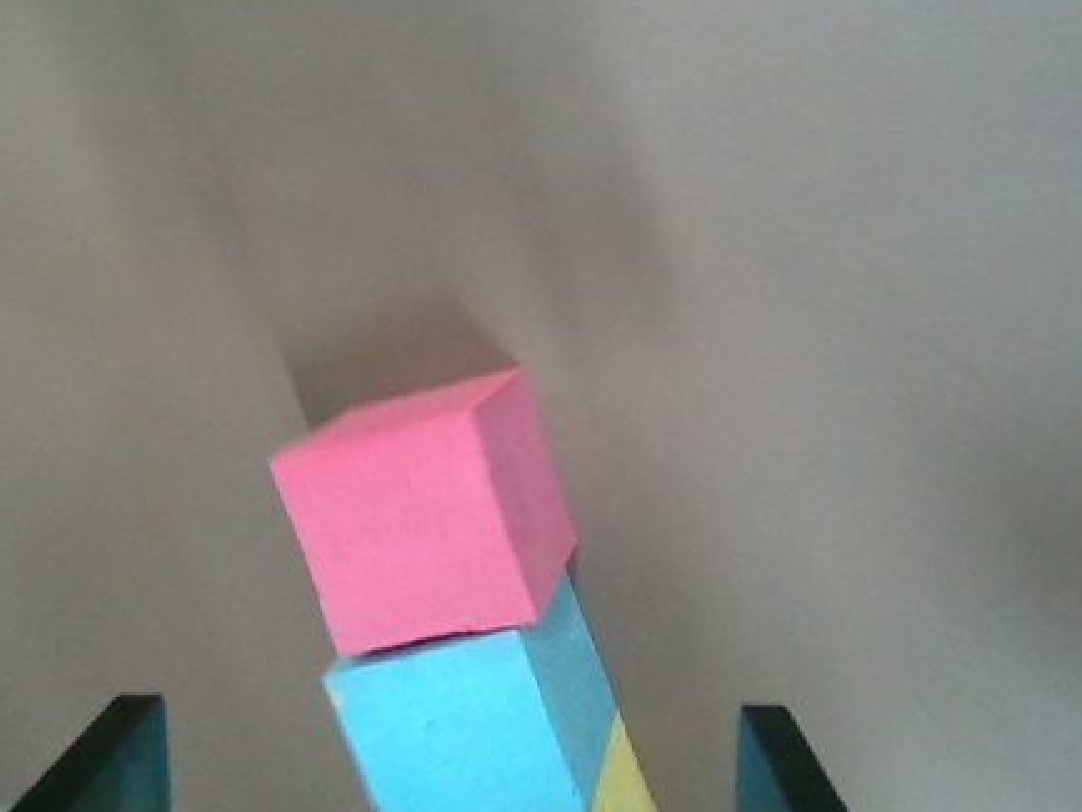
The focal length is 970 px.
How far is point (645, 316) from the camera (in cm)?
29.0
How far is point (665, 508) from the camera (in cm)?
30.2
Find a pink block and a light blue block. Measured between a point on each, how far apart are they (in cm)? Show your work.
Pink block: pixel (426, 508), depth: about 25.6 cm
Light blue block: pixel (476, 733), depth: about 26.9 cm
Difference across the image: about 6.5 cm
Depth difference = 26.9 - 25.6 = 1.3 cm
Total distance = sqrt(difference across the image^2 + depth difference^2) = sqrt(6.5^2 + 1.3^2) = 6.6 cm
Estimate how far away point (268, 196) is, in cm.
31.1
